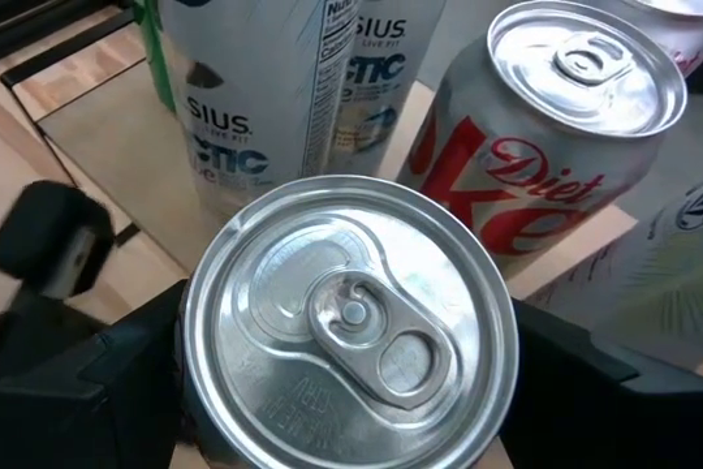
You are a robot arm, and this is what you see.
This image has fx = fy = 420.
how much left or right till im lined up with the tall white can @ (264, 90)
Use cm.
left: 2.0 cm
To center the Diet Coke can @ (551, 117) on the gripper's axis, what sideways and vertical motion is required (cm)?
right: 5.2 cm / up: 4.5 cm
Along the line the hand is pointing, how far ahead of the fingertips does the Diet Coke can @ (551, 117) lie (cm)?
~1.2 cm
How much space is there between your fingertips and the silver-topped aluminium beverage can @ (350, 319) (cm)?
~3.9 cm
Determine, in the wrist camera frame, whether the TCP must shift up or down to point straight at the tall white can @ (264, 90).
up
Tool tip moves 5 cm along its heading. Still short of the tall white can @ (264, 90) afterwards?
no
